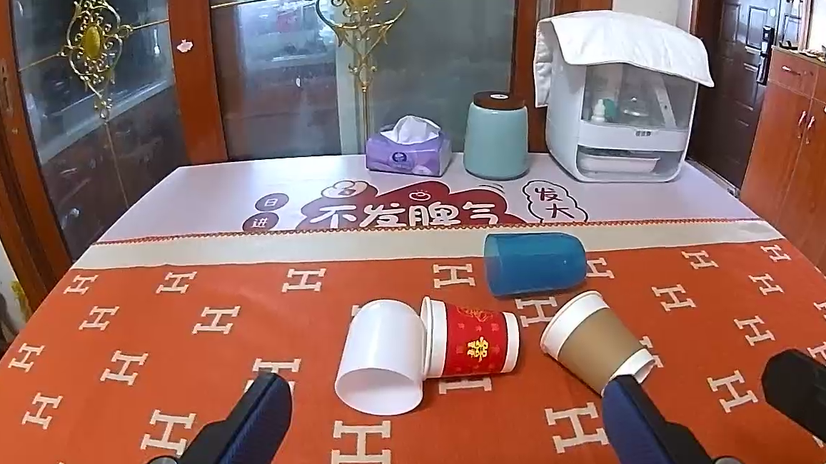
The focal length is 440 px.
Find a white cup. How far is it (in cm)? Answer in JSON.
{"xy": [382, 359], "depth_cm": 31.8}
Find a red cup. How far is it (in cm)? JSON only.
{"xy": [469, 343], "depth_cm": 34.4}
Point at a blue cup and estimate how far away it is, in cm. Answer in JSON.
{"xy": [521, 263], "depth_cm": 45.0}
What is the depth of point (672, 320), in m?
0.44
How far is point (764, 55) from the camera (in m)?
2.22
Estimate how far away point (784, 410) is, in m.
0.10
